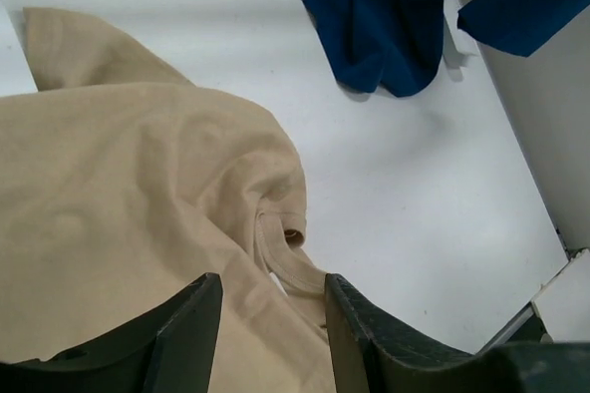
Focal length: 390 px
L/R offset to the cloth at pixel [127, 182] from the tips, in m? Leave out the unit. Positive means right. -0.091
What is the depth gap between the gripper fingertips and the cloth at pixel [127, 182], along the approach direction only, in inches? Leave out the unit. 3.7
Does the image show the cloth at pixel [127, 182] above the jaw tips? yes
